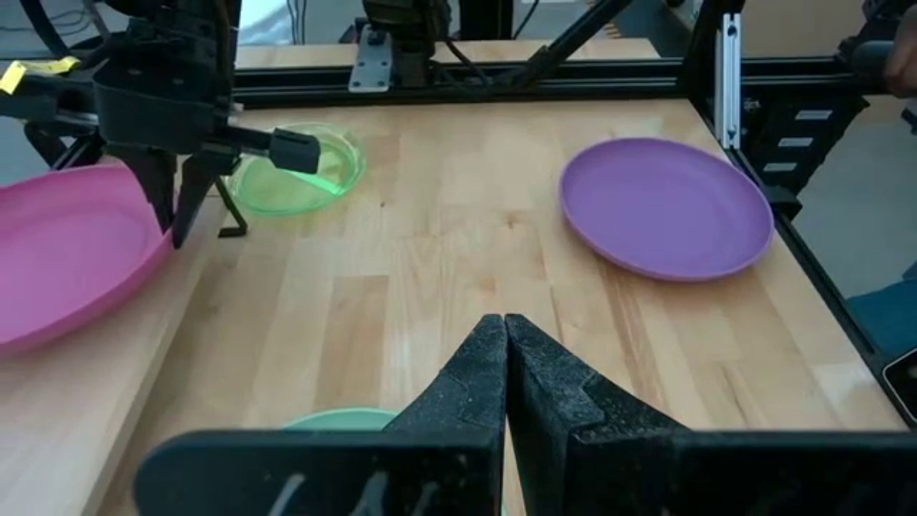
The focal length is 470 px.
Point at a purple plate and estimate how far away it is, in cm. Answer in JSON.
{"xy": [666, 209], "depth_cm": 46.0}
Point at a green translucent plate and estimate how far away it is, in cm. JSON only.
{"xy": [275, 192], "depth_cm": 48.4}
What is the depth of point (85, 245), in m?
0.367
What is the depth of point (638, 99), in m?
0.607
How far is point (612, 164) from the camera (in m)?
0.494
